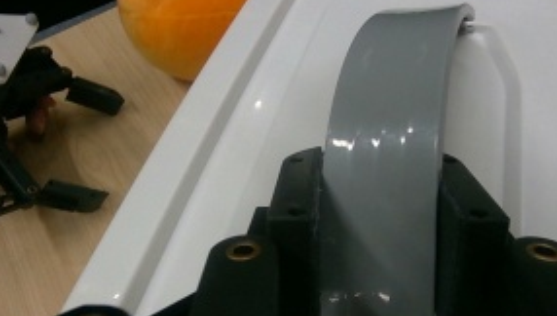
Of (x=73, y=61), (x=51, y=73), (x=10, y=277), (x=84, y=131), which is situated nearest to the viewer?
(x=10, y=277)

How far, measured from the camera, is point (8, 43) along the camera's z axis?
26.6 cm

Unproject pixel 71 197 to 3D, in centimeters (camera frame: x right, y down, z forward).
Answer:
(-13.8, 2.7, 30.1)

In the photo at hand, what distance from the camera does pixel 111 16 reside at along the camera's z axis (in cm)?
47.7

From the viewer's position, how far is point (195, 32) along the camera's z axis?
0.321m

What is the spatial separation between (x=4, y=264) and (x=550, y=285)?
34.9cm

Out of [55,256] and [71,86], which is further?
[71,86]

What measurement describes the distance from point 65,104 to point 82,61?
5.7 centimetres

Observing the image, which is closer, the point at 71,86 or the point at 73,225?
the point at 73,225

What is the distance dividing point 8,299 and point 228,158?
252 mm

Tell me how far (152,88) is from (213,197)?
0.305m

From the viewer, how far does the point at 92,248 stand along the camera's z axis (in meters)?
0.309

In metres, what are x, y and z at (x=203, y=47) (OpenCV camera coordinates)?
(-0.055, -0.083, 0.329)

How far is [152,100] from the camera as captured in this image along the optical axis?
0.391 metres

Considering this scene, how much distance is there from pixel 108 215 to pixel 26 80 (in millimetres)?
113

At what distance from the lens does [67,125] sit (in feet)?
1.274

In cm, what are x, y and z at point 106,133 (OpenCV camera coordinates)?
(-14.4, -2.0, 37.6)

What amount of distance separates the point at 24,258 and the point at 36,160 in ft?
0.292

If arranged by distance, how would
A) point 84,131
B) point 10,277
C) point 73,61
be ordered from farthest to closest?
point 73,61
point 84,131
point 10,277

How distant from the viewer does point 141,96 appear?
39.7cm

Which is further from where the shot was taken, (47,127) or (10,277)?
(47,127)

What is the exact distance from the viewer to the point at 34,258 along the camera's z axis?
314mm

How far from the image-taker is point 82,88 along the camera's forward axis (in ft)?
1.177
